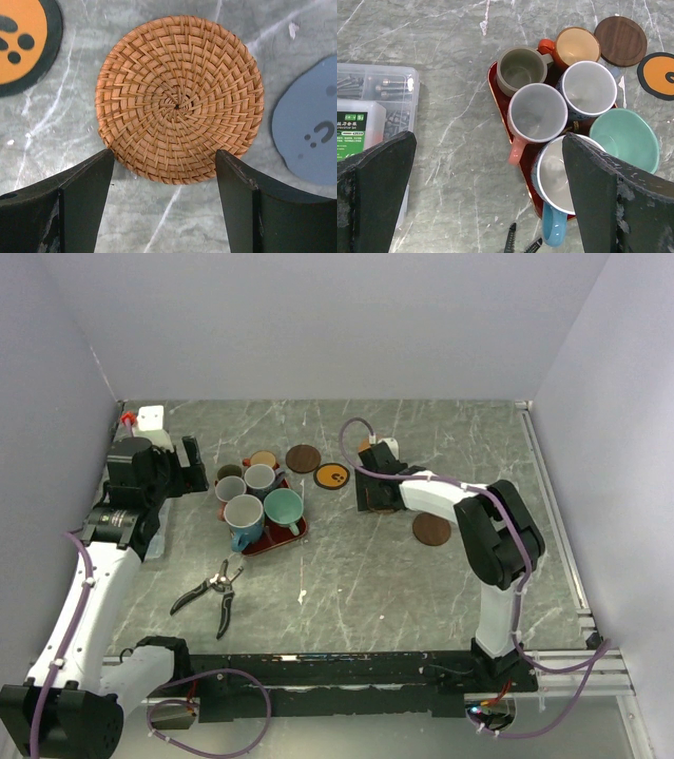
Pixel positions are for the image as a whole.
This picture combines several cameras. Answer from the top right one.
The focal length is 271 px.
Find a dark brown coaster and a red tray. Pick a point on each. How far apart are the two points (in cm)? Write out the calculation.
Dark brown coaster: pixel (620, 40), depth ≈ 43.9 cm
Red tray: pixel (495, 93), depth ≈ 38.3 cm
Difference across the image ≈ 22.3 cm
Depth difference = 43.9 - 38.3 = 5.6 cm
Straight-line distance = √(difference across the image² + depth difference²) = √(22.3² + 5.6²) = 23.0 cm
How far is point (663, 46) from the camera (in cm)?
45.0
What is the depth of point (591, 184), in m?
0.103
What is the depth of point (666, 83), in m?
0.431
